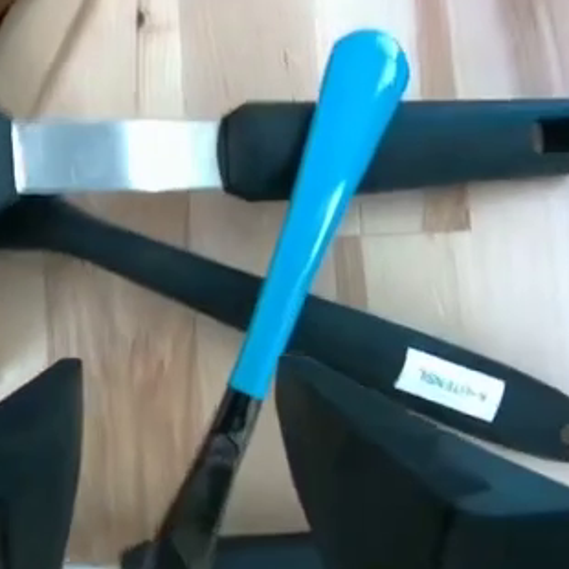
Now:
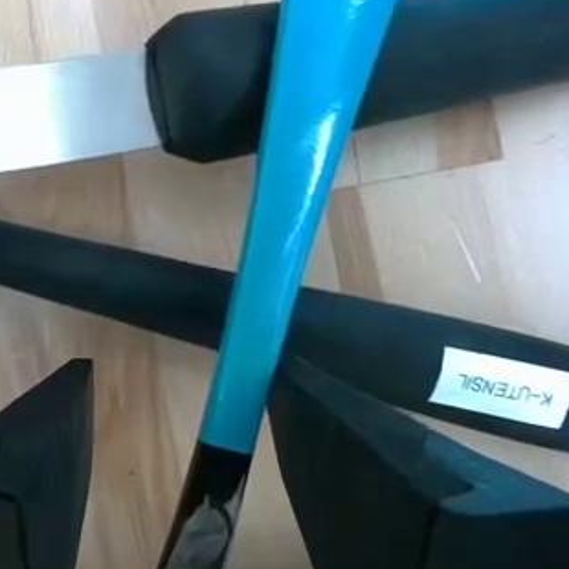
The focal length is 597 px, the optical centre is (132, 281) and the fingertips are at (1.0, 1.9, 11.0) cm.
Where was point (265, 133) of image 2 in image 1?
[296, 188]
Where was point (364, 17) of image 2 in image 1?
[370, 122]
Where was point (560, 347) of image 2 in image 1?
[497, 363]
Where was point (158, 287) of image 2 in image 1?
[206, 281]
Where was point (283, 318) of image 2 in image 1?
[293, 313]
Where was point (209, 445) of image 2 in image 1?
[232, 383]
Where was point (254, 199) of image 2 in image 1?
[282, 231]
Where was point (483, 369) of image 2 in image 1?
[436, 368]
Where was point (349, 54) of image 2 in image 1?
[357, 143]
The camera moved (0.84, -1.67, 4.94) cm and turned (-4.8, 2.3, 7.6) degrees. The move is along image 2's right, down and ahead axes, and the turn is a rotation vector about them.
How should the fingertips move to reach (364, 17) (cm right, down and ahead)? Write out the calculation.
Same point in image 1: (370, 122)
Lens distortion: small
With the camera's turn undone = (370, 122) rotated by (4.8, -2.3, -7.6) degrees = (322, 41)
Parallax in x = 322 - 364 = -42 px
Pixels from centre = 322 - 132 = 190 px
Depth = (focal length × move right - pixels from centre × move ahead) / parallax = (597 × 0.84 - 190 × 4.94) / (-42) = (501.48 - 938.6) / (-42) = -437.12 / (-42) = 10.4 cm
Right of the camera = (x - centre x) × depth / focal length = (364 - 132) × 10.4 / 597 = 4.0 cm
Down from the camera = (y - centre y) × depth / focal length = (17 - 281) × 10.4 / 597 = -4.6 cm
Offset = (right, down, depth) - fingertips = (4.0, -4.6, 10.4) - (1.0, 1.9, 11.0) = (3.0, -6.5, -0.6) cm
Between the fingers? no
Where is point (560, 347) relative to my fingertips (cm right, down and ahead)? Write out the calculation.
Same point in image 1: (497, 363)
Lens distortion: small
With the camera's turn undone = (497, 363) rotated by (4.8, -2.3, -7.6) degrees = (467, 265)
Parallax in x = 467 - 560 = -93 px
Pixels from centre = 467 - 132 = 335 px
Depth = (focal length × move right - pixels from centre × move ahead) / parallax = (597 × 0.84 - 335 × 4.94) / (-93) = (501.48 - 1654.9) / (-93) = -1153.42 / (-93) = 12.4 cm
Right of the camera = (x - centre x) × depth / focal length = (560 - 132) × 12.4 / 597 = 8.9 cm
Down from the camera = (y - centre y) × depth / focal length = (347 - 281) × 12.4 / 597 = 1.4 cm
Offset = (right, down, depth) - fingertips = (8.9, 1.4, 12.4) - (1.0, 1.9, 11.0) = (7.9, -0.5, 1.4) cm
Between the fingers? no
